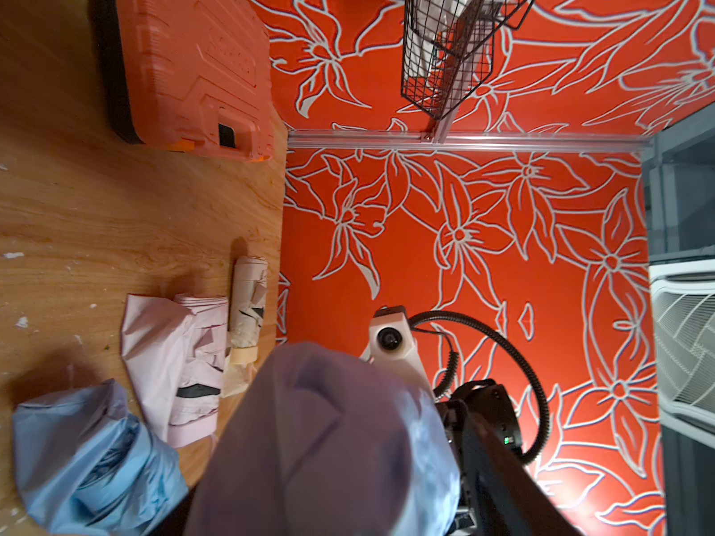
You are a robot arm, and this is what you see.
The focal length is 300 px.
### Within the frame, could more equal-width items be lined up side by side to the right of the fabric seen at [99, 481] than to its left?
Yes.

### Is the claim 'the fabric seen at [99, 481] is not on the left side of the photo' correct?
No.

